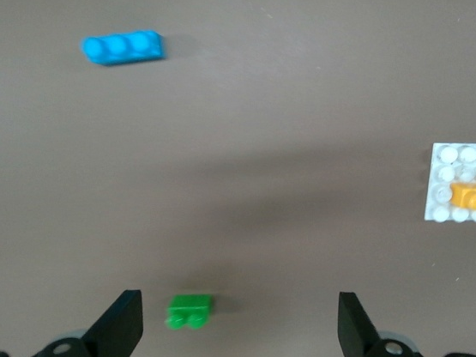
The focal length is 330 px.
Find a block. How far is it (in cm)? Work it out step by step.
Position in the image: (138, 45)
Edges: (84, 53), (161, 43)
Apparent size = √((161 − 84)² + (53 − 43)²) = 78 px
Actual size ≈ 10.1 cm
Depth = focal length × actual size / apparent size = 330 × 10.1 / 78 = 42.7 cm
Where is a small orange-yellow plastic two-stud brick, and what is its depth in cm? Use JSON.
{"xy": [474, 196], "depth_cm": 48.4}
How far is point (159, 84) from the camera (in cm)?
49.2
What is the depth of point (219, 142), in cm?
51.2
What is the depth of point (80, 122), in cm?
50.2
